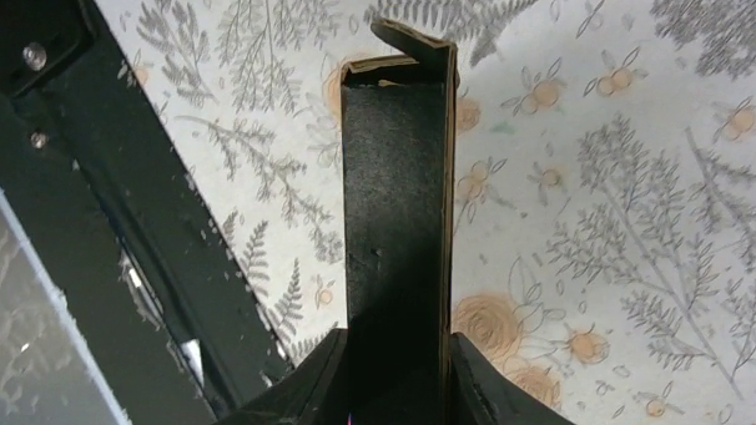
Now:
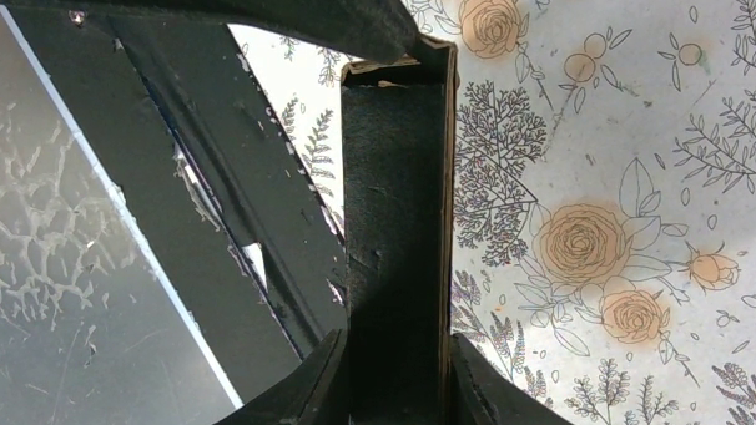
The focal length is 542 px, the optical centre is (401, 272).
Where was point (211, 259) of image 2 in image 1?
[149, 357]
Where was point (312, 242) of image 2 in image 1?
[247, 337]
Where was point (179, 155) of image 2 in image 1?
[124, 260]
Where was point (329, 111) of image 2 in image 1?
[265, 220]
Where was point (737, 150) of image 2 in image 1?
[594, 249]
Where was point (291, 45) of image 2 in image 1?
[233, 168]
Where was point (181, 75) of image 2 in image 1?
[132, 192]
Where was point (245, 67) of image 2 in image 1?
[191, 186]
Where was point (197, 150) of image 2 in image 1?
[142, 256]
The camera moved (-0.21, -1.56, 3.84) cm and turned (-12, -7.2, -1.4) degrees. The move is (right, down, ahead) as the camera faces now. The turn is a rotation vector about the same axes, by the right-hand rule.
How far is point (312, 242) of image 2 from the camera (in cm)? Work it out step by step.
Match in image 1: (247, 337)
Lens distortion: small
Without the rotation = (247, 337) rotated by (12, 7.2, 1.4) degrees = (319, 220)
Disparity in y = 220 - 242 = -22 px
Pixels from centre = 220 - 272 = -52 px
Depth = (focal length * move down - pixels from centre * move ahead) / disparity = (542 * (-1.56) - (-52) * 3.84) / (-22) = (-845.52 - (-199.68)) / (-22) = -645.84 / (-22) = 29.4 cm
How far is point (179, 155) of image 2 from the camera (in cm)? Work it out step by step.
Match in image 1: (124, 260)
Lens distortion: small
Without the rotation = (124, 260) rotated by (12, 7.2, 1.4) degrees = (201, 142)
Disparity in x = 201 - 179 = 22 px
Pixels from centre = 201 - 401 = -200 px
Depth = (focal length * move right - pixels from centre * move ahead) / disparity = (542 * (-0.21) - (-200) * 3.84) / 22 = (-113.82 - (-768)) / 22 = 654.18 / 22 = 29.7 cm
